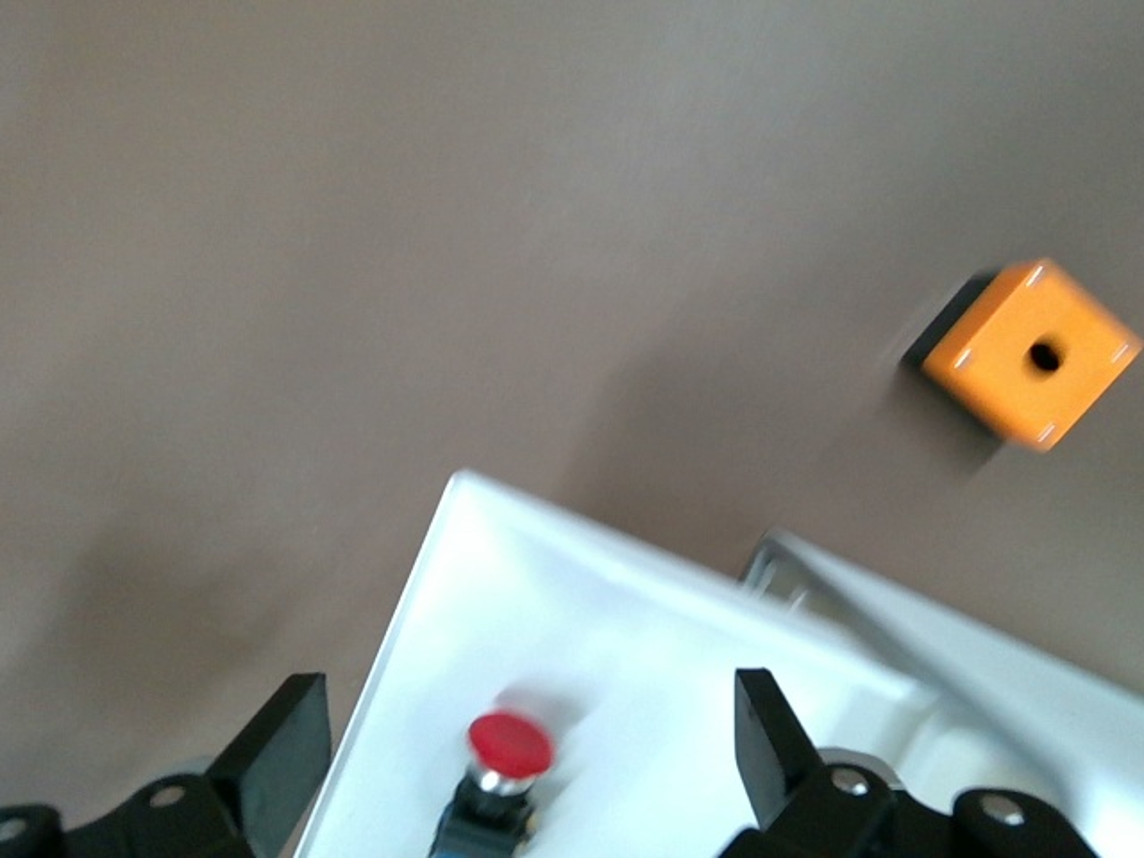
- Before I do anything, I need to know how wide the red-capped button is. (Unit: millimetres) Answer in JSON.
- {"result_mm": 37}
